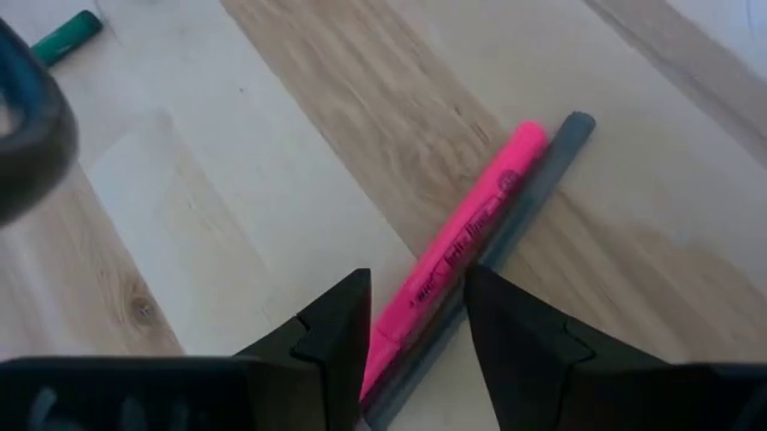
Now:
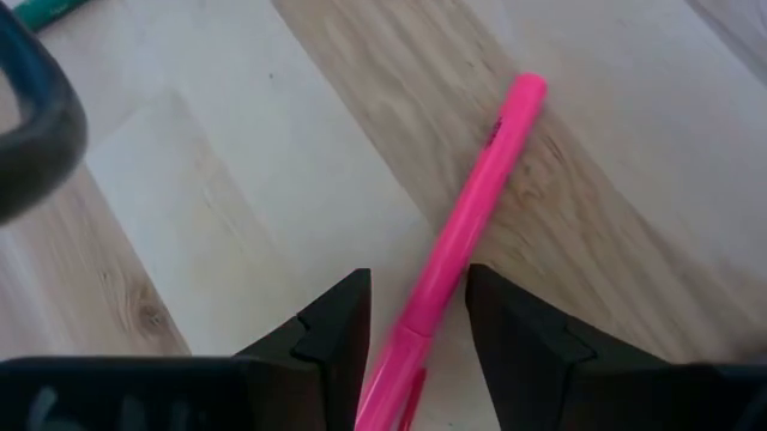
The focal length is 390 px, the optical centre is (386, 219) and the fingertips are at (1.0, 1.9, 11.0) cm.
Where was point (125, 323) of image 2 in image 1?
[119, 316]
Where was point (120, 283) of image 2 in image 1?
[115, 279]
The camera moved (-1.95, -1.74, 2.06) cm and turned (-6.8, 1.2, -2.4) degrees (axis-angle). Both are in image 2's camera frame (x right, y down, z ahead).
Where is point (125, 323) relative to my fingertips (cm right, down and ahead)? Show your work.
Same point in image 1: (119, 316)
Lens distortion: small
With the camera's turn undone = (119, 316) rotated by (6.8, -1.2, 2.4) degrees = (110, 258)
Shift in y = 258 − 323 = -65 px
Pixels from centre = 258 − 219 = 39 px
Depth = (focal length × move down − pixels from centre × move ahead) / shift = (390 × (-1.74) − 39 × 2.06) / (-65) = (-678.6 − 80.34) / (-65) = -758.94 / (-65) = 11.7 cm
Right of the camera = (x − centre x) × depth / focal length = (125 − 386) × 11.7 / 390 = -7.8 cm
Down from the camera = (y − centre y) × depth / focal length = (323 − 219) × 11.7 / 390 = 3.1 cm
Offset = (right, down, depth) − fingertips = (-7.8, 3.1, 11.7) − (1.0, 1.9, 11.0) = (-8.8, 1.2, 0.7) cm
If I closed now, would that point be between the fingertips? no
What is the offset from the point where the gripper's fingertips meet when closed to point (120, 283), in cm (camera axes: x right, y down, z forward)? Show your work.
Same point in image 1: (115, 279)
Lens distortion: small
With the camera's turn undone = (115, 279) rotated by (6.8, -1.2, 2.4) degrees = (104, 221)
Shift in y = 221 − 283 = -62 px
Pixels from centre = 221 − 219 = 2 px
Depth = (focal length × move down − pixels from centre × move ahead) / shift = (390 × (-1.74) − 2 × 2.06) / (-62) = (-678.6 − 4.12) / (-62) = -682.72 / (-62) = 11.0 cm
Right of the camera = (x − centre x) × depth / focal length = (120 − 386) × 11.0 / 390 = -7.5 cm
Down from the camera = (y − centre y) × depth / focal length = (283 − 219) × 11.0 / 390 = 1.8 cm
Offset = (right, down, depth) − fingertips = (-7.5, 1.8, 11.0) − (1.0, 1.9, 11.0) = (-8.5, -0.1, 0.0) cm
If I closed now, would that point be between the fingertips? no
